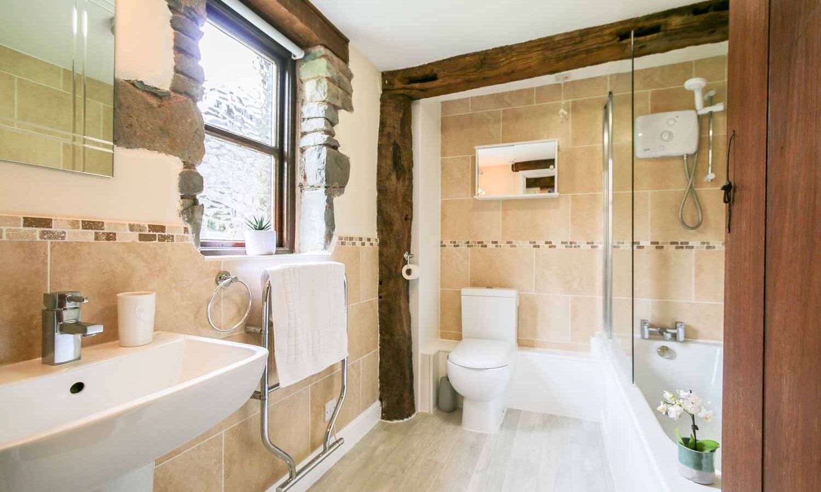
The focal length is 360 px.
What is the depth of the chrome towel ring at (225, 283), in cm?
133.6
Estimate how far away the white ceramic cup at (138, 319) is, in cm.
98.0
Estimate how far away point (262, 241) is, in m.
1.588
